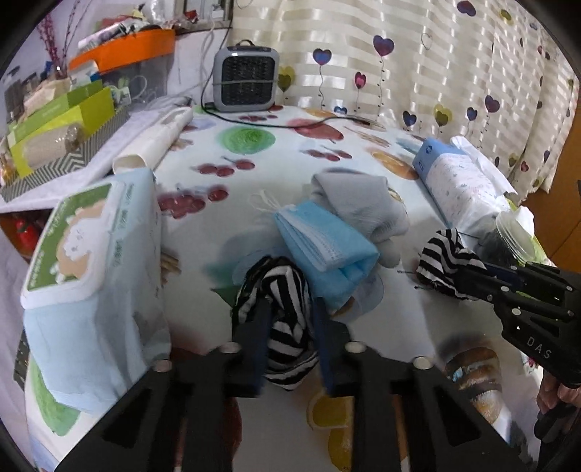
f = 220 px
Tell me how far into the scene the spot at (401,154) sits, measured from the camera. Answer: Close to 13.0 inches.
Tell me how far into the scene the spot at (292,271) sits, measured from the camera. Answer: Close to 4.5 inches.
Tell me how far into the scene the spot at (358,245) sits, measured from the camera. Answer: Close to 4.6 inches.
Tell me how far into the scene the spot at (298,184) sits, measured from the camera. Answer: Close to 8.9 inches.
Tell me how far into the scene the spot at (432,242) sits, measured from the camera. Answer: Close to 6.1 inches.
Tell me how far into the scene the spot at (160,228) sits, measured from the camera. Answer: Close to 6.3 inches.
